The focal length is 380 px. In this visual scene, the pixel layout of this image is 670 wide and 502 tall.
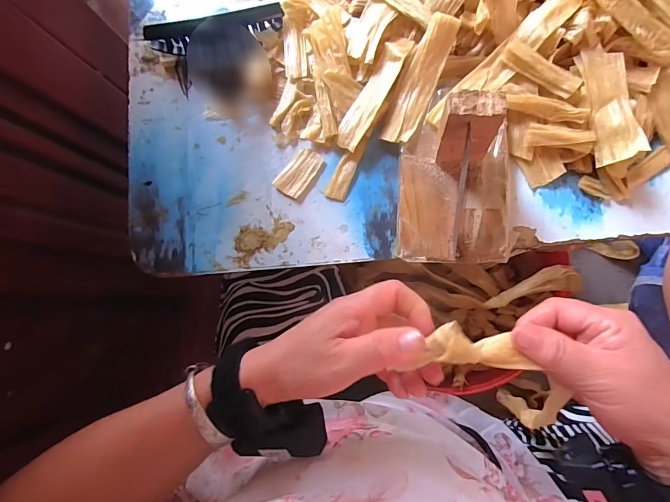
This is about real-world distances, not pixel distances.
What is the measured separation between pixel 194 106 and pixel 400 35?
19.9 cm

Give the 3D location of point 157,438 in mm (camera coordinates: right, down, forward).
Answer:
(-116, 123, 257)

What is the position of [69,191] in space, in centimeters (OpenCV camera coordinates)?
(-29.7, -6.8, 43.6)

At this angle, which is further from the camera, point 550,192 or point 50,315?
point 50,315

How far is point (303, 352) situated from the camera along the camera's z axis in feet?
0.793

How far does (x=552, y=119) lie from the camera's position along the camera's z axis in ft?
0.992

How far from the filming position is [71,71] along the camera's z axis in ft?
1.247

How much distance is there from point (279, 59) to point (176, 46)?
10.0 centimetres

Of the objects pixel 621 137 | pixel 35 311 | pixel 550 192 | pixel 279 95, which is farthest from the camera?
pixel 35 311

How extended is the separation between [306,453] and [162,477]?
9.7cm

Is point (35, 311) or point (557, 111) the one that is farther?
point (35, 311)

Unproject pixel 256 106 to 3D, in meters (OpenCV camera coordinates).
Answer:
(-0.072, -0.135, 0.350)

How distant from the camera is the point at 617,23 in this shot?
0.281 metres

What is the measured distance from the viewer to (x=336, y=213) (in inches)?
13.17

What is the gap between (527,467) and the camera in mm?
355

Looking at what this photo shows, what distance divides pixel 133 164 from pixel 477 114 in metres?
0.301

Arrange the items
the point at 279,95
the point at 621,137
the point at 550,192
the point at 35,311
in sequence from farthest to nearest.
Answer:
1. the point at 35,311
2. the point at 279,95
3. the point at 550,192
4. the point at 621,137

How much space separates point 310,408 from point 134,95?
326mm

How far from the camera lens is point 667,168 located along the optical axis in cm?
30.7

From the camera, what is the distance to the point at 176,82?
14.24 inches

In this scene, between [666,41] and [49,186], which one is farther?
[49,186]

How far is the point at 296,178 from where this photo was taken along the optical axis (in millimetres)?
338

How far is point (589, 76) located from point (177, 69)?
361mm
